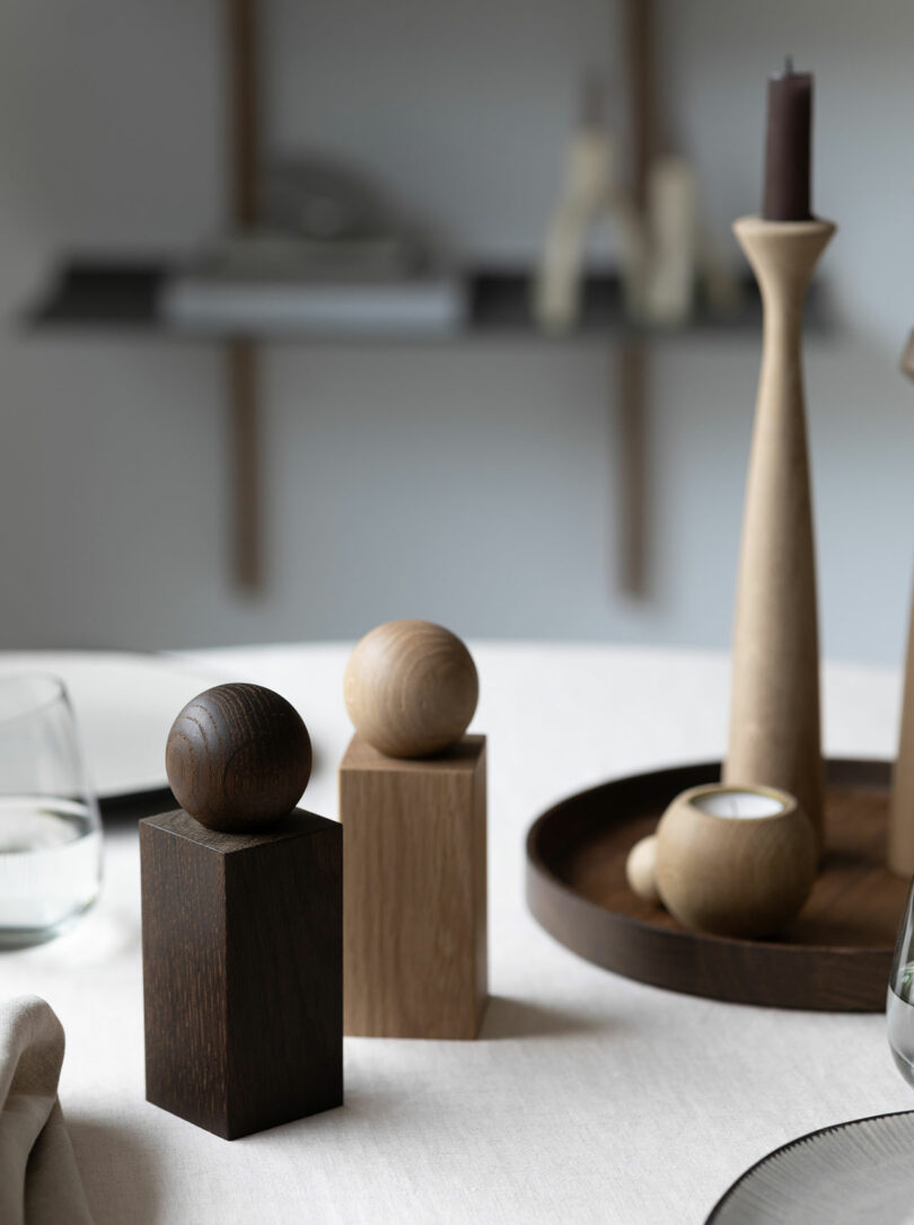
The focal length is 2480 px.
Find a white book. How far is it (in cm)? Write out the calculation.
Position in the image: (313, 305)
Opposite edges: (160, 302), (465, 308)
Size in the image = sqrt((465 - 160)^2 + (308 - 302)^2) = 305 px
Physical size: about 28.8 cm
Distance = focal length * physical size / size in the image = 2480 * 28.8 / 305 = 234.2 cm
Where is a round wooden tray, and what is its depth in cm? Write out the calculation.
Position in the image: (703, 962)
Opposite edges: (527, 870), (898, 922)
Size in the image = sqrt((898 - 527)^2 + (922 - 870)^2) = 375 px
Physical size: about 16.3 cm
Distance = focal length * physical size / size in the image = 2480 * 16.3 / 375 = 107.8 cm
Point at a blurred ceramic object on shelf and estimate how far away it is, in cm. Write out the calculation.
Position in the image: (585, 213)
Opposite edges: (570, 328), (599, 79)
Size in the image = sqrt((599 - 570)^2 + (328 - 79)^2) = 251 px
Physical size: about 24.6 cm
Distance = focal length * physical size / size in the image = 2480 * 24.6 / 251 = 243.1 cm
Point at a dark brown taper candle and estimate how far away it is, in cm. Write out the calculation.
Position in the image: (788, 147)
Opposite edges: (785, 221), (789, 58)
Size in the image = sqrt((789 - 785)^2 + (221 - 58)^2) = 163 px
Physical size: about 7.1 cm
Distance = focal length * physical size / size in the image = 2480 * 7.1 / 163 = 108.0 cm
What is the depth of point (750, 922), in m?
1.030
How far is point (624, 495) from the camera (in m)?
2.622
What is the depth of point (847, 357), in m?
2.558
